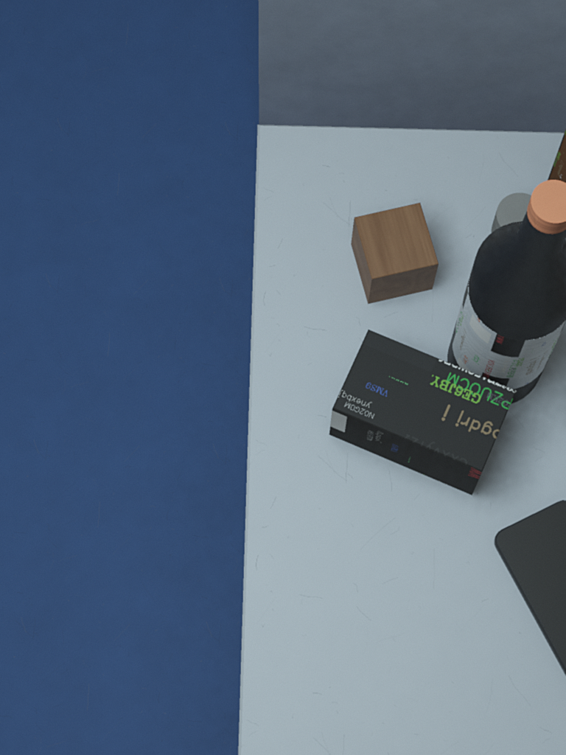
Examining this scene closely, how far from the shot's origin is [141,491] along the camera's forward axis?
2.151 meters

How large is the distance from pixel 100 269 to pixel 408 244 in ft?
3.107

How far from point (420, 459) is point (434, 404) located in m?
0.048

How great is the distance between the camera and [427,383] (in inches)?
51.52

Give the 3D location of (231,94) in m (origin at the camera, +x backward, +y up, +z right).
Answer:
(-2.331, 0.379, -0.069)

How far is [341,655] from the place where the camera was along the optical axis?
51.55 inches

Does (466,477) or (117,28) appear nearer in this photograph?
(466,477)

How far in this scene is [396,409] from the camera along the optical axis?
1302mm

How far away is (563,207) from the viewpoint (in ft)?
3.614

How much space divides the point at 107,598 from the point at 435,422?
90.2 cm

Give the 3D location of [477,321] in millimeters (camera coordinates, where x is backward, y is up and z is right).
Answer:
(-1243, 40, 139)

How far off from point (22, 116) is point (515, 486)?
1.179 meters

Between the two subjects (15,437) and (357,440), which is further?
(15,437)

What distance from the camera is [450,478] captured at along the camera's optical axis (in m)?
1.335

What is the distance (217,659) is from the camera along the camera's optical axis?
208.4 cm

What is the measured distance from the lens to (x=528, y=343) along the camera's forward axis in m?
1.240

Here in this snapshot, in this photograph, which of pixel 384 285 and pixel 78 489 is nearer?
pixel 384 285
